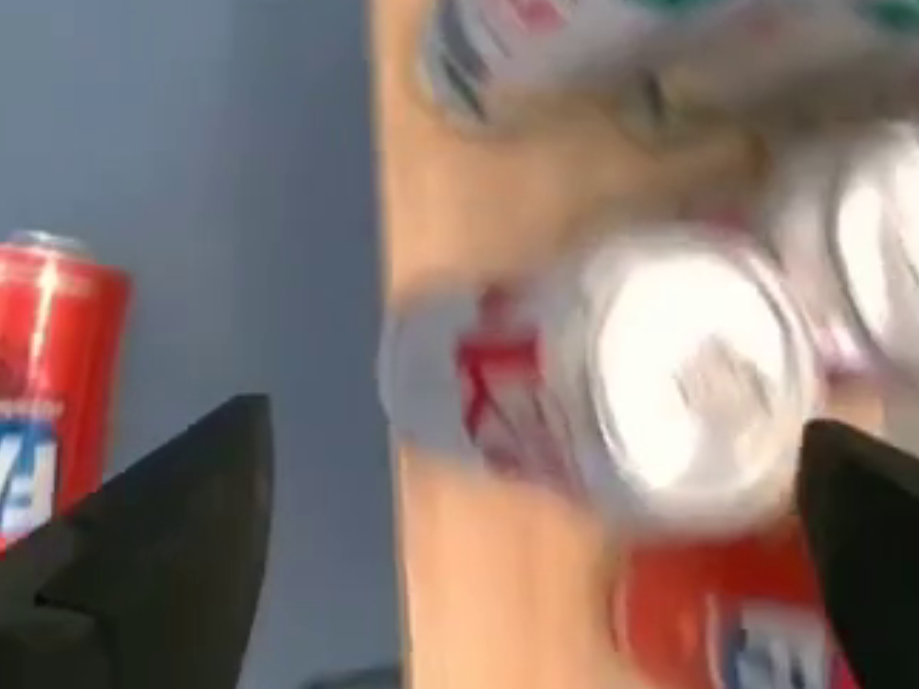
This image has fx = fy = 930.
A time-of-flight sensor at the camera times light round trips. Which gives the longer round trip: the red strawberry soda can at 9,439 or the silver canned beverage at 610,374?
The red strawberry soda can
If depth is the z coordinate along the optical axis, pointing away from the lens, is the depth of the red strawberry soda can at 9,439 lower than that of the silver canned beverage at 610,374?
No
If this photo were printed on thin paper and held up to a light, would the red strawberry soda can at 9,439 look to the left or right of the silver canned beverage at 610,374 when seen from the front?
Left
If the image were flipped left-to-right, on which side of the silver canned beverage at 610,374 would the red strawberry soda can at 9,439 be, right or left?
Right
